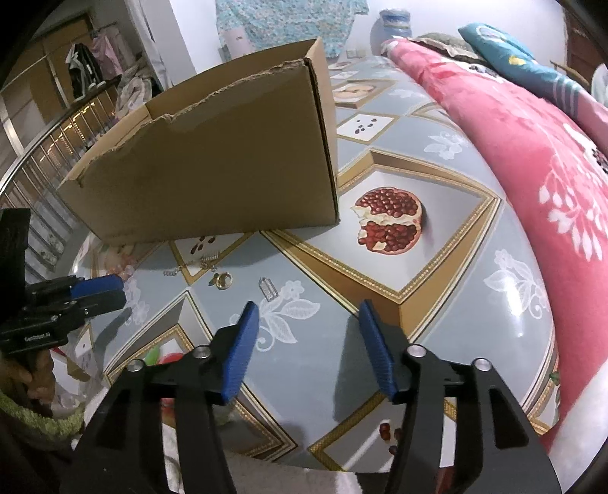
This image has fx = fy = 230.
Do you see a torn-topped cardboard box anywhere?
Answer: yes
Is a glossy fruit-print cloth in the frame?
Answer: yes
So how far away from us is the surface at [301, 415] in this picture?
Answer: I'd say 10 cm.
